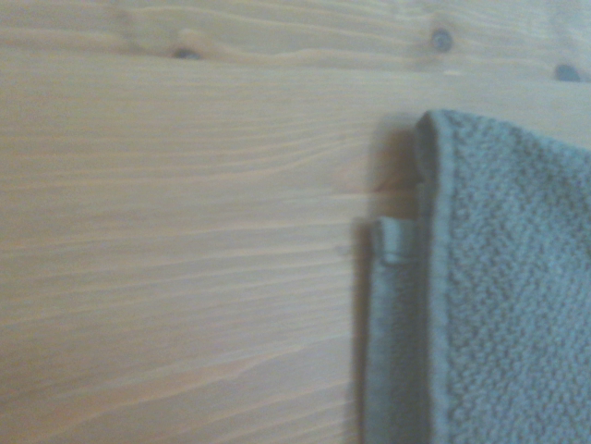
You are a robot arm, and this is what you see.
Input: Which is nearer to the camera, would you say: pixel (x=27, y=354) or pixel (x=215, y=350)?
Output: pixel (x=27, y=354)
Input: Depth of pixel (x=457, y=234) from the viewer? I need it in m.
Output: around 0.199 metres
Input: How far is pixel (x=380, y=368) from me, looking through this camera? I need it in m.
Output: around 0.189 metres
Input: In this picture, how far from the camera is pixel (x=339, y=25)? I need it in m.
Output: around 0.211 metres
